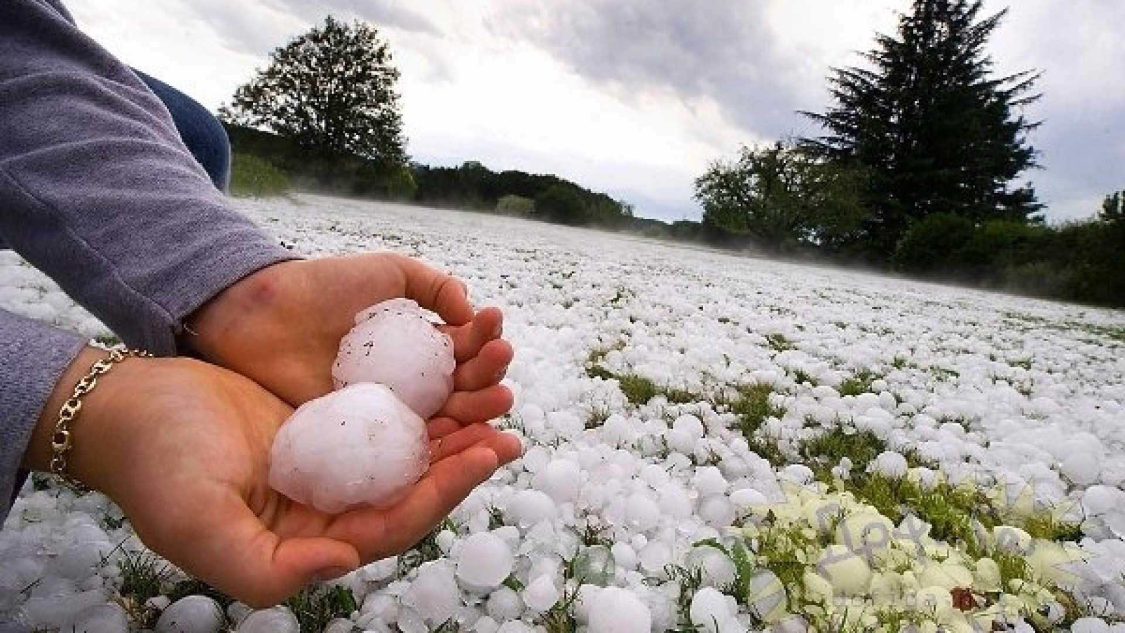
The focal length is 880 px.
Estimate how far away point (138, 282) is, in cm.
42.8
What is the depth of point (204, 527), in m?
0.311
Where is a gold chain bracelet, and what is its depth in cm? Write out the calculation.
Pixel: (75, 407)
Opposite edges: (51, 471), (117, 346)
Size in the image = √((117 − 51)² + (471 − 346)²) = 141 px
True size ≈ 5.5 cm
Depth = focal length × true size ÷ size in the image = 880 × 5.5 ÷ 141 = 34.3 cm
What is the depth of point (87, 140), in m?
0.439
